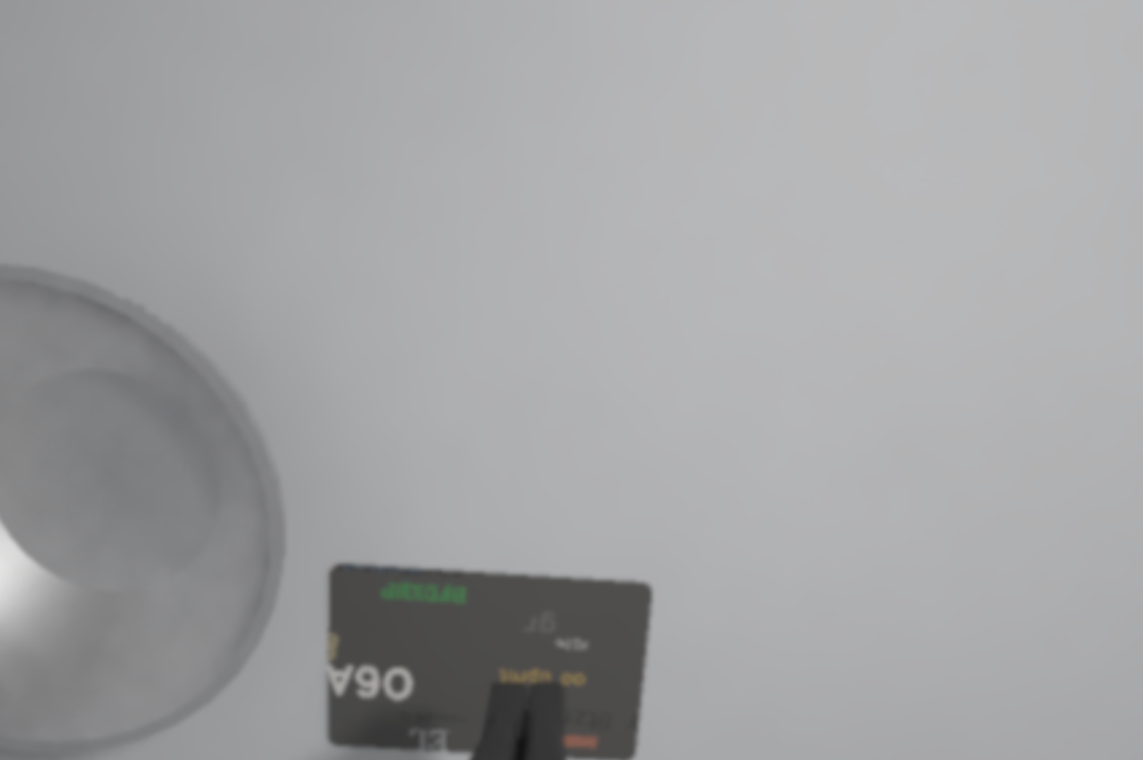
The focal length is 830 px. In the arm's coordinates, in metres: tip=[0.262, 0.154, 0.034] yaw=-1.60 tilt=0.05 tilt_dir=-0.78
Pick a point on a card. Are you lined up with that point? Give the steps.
Card: pixel (470, 637)
Where the gripper would land: (534, 609)
Gap right in the image ≈ -0.018 m
Gap up in the image ≈ -0.008 m
Image right, in the arm's axes = (cos(yaw), sin(yaw)) = (cos(-1.60), sin(-1.60)) = (-0.029, -1.000)
Image up, in the arm's axes = (-sin(yaw), cos(yaw)) = (1.000, -0.029)
Move = gap right × image right + gap up × image up = -0.018 × (-0.029, -1.000) + (-0.008) × (1.000, -0.029) = (-0.007, 0.018) m
New position = tip + move = (0.262, 0.154) + (-0.007, 0.018) = (0.255, 0.172) m
Distance to move = √((-0.007)² + 0.018²) = 0.019 m
Lined up (within 0.02 m)? 0.019 < 0.02, so yes
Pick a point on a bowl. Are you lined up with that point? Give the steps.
Bowl: pixel (22, 508)
Where the gripper would land: (534, 609)
Gap right in the image ≈ -0.129 m
Gap up in the image ≈ 0.031 m
Image right, in the arm's axes = (cos(yaw), sin(yaw)) = (cos(-1.60), sin(-1.60)) = (-0.029, -1.000)
Image up, in the arm's axes = (-sin(yaw), cos(yaw)) = (1.000, -0.029)
Move = gap right × image right + gap up × image up = -0.129 × (-0.029, -1.000) + 0.031 × (1.000, -0.029) = (0.035, 0.128) m
New position = tip + move = (0.262, 0.154) + (0.035, 0.128) = (0.297, 0.282) m
Distance to move = √(0.035² + 0.128²) = 0.133 m
Lined up (within 0.02 m)? 0.133 ≥ 0.02, so no
